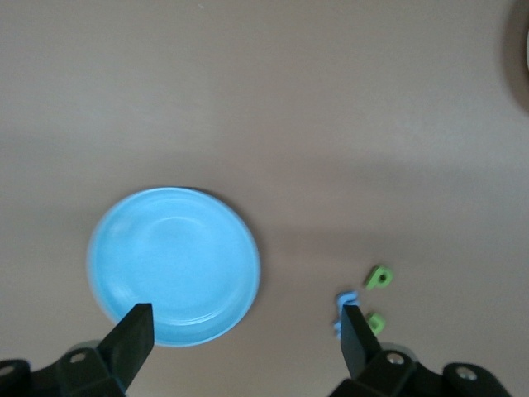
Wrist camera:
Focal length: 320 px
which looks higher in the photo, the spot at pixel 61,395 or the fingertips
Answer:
the fingertips
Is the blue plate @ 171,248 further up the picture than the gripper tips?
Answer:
yes
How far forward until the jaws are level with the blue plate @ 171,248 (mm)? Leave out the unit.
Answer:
225
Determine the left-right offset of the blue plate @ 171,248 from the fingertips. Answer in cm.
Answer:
left: 10.6
